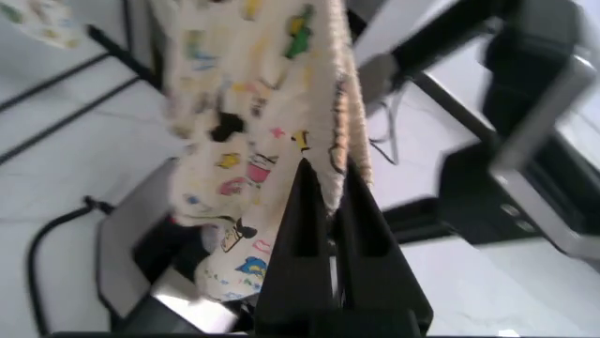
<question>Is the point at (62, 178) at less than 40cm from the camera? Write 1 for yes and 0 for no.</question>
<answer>0</answer>
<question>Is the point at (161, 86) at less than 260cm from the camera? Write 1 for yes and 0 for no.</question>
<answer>1</answer>
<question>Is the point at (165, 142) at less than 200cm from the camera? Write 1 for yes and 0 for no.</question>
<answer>1</answer>
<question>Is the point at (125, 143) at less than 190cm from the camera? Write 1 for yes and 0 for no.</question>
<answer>1</answer>
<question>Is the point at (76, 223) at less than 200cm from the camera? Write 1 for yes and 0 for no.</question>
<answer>1</answer>
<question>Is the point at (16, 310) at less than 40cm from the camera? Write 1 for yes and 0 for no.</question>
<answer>0</answer>
